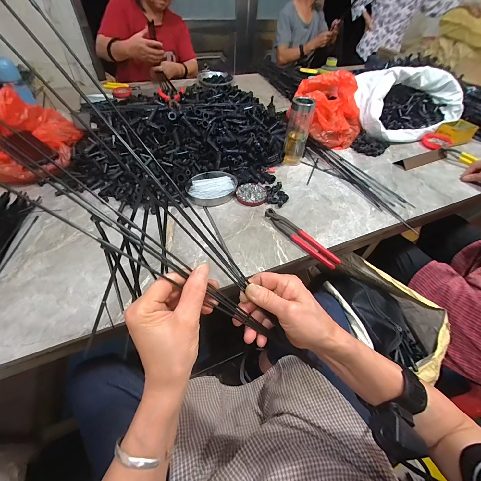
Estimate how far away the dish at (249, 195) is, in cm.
61.9
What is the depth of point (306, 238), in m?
0.516
